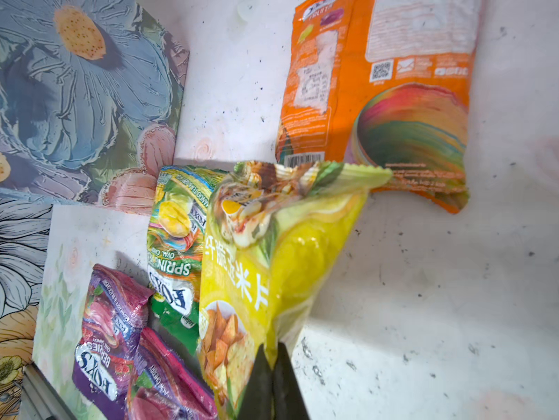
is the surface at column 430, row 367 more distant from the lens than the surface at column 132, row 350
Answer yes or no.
no

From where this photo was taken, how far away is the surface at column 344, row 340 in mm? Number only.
160

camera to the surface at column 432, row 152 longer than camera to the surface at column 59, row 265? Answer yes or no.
no

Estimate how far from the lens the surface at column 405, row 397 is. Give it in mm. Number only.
139

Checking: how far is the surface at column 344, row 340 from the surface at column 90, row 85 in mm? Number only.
291

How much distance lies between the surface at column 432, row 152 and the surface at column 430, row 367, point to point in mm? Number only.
113

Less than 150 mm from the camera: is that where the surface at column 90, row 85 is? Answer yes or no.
no

